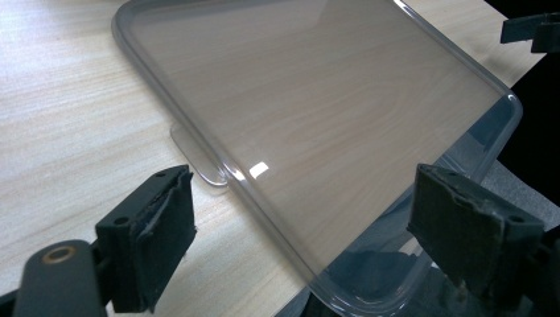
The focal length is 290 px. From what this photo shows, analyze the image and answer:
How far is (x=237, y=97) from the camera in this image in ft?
0.600

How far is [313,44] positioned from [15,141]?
0.682 ft

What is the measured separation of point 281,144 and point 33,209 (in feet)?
0.396

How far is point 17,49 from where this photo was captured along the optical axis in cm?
15.0

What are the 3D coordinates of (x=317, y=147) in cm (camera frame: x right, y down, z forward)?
(2.4, -0.7, 18.3)

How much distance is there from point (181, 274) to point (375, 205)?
115mm

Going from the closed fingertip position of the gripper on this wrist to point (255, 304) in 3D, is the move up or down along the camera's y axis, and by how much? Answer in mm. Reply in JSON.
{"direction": "down", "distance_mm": 55}

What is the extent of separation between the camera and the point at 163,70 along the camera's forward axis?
0.571 ft

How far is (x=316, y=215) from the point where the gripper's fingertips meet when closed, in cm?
5.0

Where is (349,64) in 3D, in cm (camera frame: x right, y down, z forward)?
(5.9, -8.1, 24.5)

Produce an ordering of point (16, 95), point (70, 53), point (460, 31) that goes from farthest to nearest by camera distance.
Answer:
point (460, 31) > point (70, 53) > point (16, 95)

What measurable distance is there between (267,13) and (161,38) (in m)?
0.099

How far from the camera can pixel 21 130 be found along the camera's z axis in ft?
0.423

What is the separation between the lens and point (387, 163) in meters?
0.196

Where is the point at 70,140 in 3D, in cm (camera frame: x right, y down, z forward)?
(-9.9, -0.9, 13.4)

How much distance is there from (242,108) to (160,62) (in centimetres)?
5.8

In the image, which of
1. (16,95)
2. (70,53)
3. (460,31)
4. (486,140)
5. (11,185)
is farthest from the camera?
(460,31)

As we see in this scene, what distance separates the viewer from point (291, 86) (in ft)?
0.672

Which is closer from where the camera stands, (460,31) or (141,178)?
(141,178)

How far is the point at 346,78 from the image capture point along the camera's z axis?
0.233 metres

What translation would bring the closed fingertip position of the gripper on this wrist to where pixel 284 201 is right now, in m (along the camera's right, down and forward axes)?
(-0.007, 0.015, 0.041)

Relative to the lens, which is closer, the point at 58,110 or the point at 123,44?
the point at 58,110

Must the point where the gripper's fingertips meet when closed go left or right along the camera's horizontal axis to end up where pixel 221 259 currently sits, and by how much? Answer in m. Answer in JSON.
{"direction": "left", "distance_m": 0.036}

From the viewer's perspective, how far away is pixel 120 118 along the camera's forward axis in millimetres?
148

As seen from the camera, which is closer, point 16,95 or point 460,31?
point 16,95

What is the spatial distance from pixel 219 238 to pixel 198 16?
16.7 centimetres

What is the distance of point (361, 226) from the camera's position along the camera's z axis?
0.162 meters
